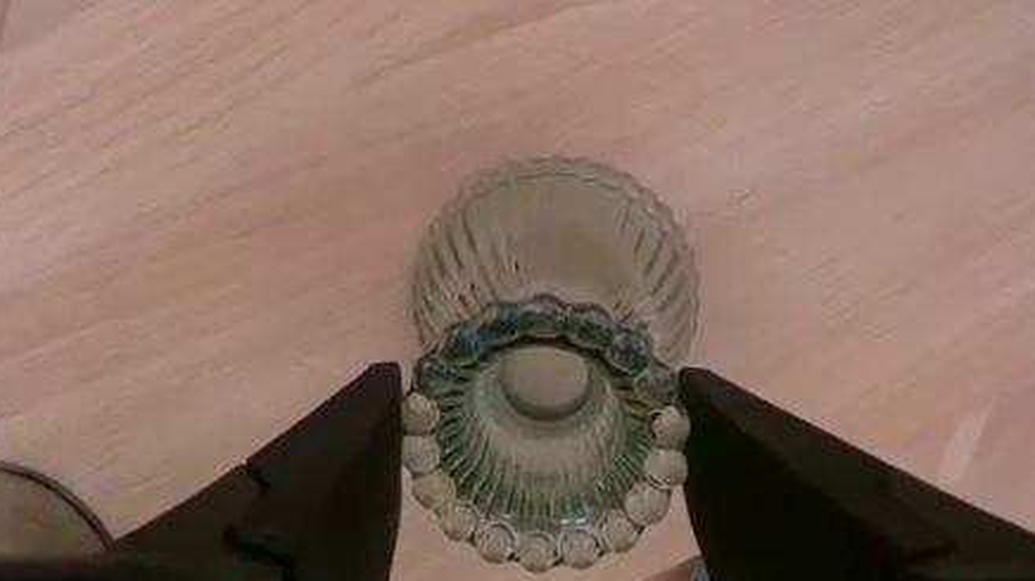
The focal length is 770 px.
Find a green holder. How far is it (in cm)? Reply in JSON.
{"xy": [549, 333], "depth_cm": 10.3}
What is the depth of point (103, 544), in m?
0.197
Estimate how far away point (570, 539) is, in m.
0.102
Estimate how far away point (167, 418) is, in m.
0.196
